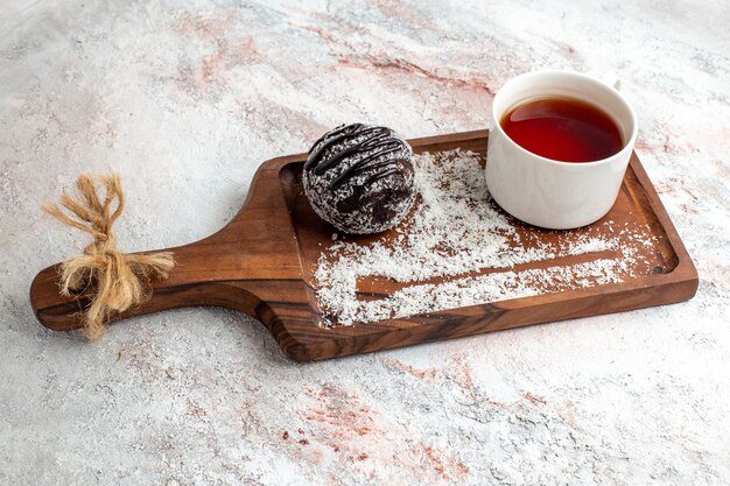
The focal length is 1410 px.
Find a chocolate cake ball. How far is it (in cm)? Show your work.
Position in the image: (360, 178)
Edges: (309, 153), (412, 204)
Size in the image = √((412 - 309)² + (204 - 153)²) = 115 px
Physical size ≈ 6.3 cm
Distance = focal length × physical size / size in the image = 1410 × 6.3 / 115 = 77.2 cm
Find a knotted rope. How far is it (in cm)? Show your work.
Position in the image: (104, 254)
Edges: (83, 174), (118, 311)
Size in the image = √((118 - 83)² + (311 - 174)²) = 141 px
Physical size ≈ 7.7 cm
Distance = focal length × physical size / size in the image = 1410 × 7.7 / 141 = 77.0 cm
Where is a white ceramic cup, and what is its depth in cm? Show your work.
Position in the image: (549, 176)
Edges: (541, 226), (575, 72)
Size in the image = √((575 - 541)² + (226 - 72)²) = 158 px
Physical size ≈ 8.8 cm
Distance = focal length × physical size / size in the image = 1410 × 8.8 / 158 = 78.5 cm
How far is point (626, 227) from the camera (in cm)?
80.5
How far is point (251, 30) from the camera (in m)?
0.96
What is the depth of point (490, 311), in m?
0.76
